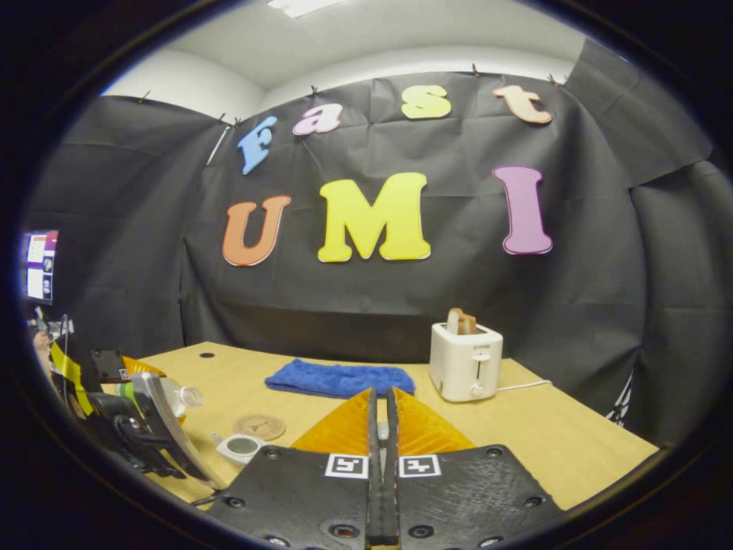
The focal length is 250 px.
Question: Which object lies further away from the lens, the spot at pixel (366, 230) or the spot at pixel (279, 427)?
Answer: The spot at pixel (366, 230).

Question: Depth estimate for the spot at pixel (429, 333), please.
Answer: About 661 mm.

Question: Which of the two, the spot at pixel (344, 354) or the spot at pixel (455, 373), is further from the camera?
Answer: The spot at pixel (344, 354).

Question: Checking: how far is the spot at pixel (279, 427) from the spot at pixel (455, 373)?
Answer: About 351 mm.

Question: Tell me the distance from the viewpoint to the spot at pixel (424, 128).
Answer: About 760 mm.

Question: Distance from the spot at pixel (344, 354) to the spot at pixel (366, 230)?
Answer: About 444 mm.

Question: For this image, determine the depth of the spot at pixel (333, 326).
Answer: About 736 mm.

